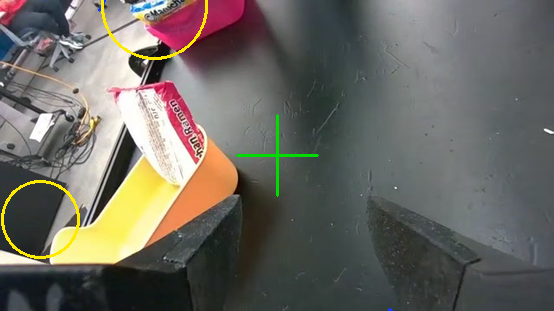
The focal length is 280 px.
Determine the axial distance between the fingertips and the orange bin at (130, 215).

~0.221 m

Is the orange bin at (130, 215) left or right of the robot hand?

Left

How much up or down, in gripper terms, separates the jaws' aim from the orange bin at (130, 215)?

Down: 0.141 m

